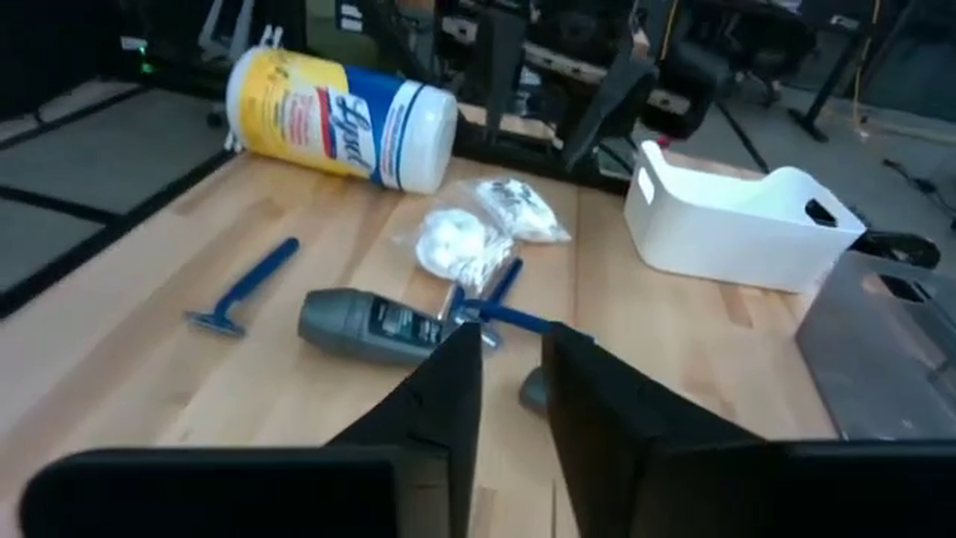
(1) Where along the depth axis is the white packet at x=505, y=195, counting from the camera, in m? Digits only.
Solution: 0.461
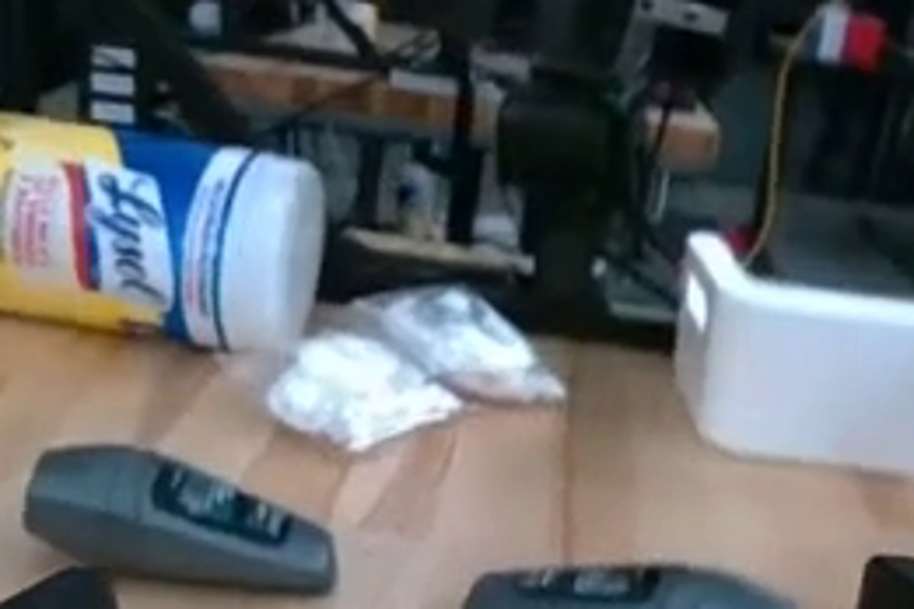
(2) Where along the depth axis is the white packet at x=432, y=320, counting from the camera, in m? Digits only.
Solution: 0.595
